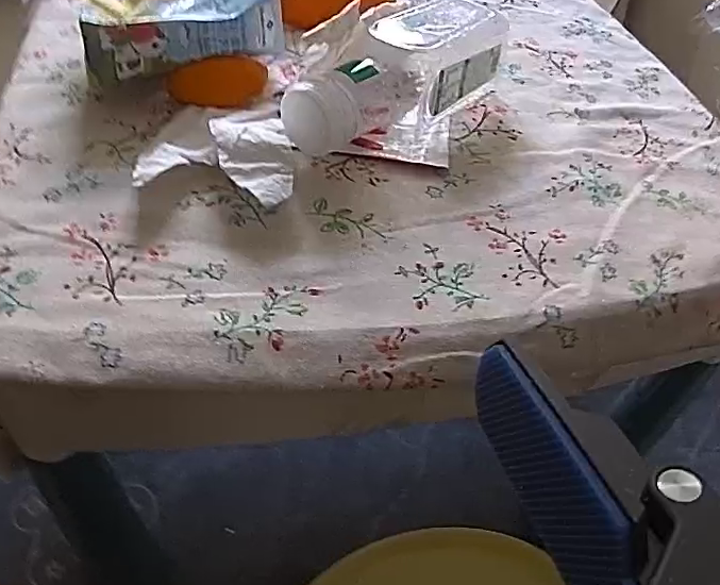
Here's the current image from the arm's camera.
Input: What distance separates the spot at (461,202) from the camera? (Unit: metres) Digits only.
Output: 0.345
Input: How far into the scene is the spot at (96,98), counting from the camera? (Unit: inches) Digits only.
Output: 14.7
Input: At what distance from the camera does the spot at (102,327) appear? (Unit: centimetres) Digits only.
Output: 25.8
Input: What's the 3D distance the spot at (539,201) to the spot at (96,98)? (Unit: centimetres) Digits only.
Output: 27.5
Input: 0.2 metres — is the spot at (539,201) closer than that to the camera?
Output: no
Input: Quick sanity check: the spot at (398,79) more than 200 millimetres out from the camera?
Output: yes
